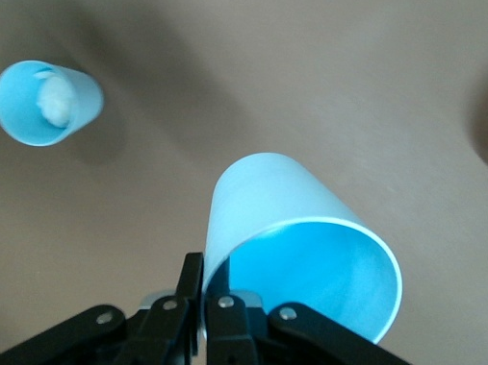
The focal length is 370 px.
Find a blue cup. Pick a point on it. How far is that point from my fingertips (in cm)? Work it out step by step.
Where the fingertips would meet: pixel (207, 271), depth ≈ 16.4 cm
Blue cup: pixel (295, 245), depth ≈ 20.9 cm
Forward = object depth - fingertip depth = 20.9 - 16.4 = 4.5 cm
Right of the fingertips ≈ 4.6 cm
Down from the fingertips ≈ 0.2 cm
Straight-line distance = sqrt(forward^2 + right^2 + down^2) = sqrt(4.5^2 + 4.6^2 + 0.2^2) = 6.4 cm
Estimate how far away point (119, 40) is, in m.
0.393
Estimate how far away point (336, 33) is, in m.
0.374
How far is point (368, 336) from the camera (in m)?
0.145
